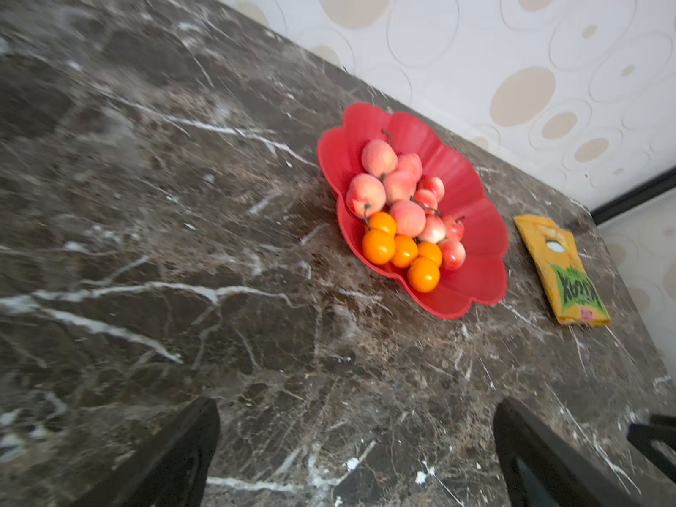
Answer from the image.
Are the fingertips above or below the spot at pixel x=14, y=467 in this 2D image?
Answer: In the 2D image, the fingertips are above the spot at pixel x=14, y=467.
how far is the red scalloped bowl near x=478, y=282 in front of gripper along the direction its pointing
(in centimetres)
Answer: Approx. 21.0 centimetres.
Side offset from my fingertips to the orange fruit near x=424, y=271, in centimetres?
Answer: Close to 7.0 centimetres to the right.
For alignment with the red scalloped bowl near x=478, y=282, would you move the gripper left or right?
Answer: Going by the photo, right.
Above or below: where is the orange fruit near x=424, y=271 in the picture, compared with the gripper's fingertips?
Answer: In the picture, the orange fruit near x=424, y=271 is above the gripper's fingertips.
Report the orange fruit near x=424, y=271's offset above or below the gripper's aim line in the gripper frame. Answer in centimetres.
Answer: The up/down offset of the orange fruit near x=424, y=271 from the tool axis, in the gripper's frame, is 5.6 centimetres down.
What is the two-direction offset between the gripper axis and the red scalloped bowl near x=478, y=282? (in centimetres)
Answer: It's 14.0 centimetres to the right and 8.5 centimetres down in the gripper's frame.
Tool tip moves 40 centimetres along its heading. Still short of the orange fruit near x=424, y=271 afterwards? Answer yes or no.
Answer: No.
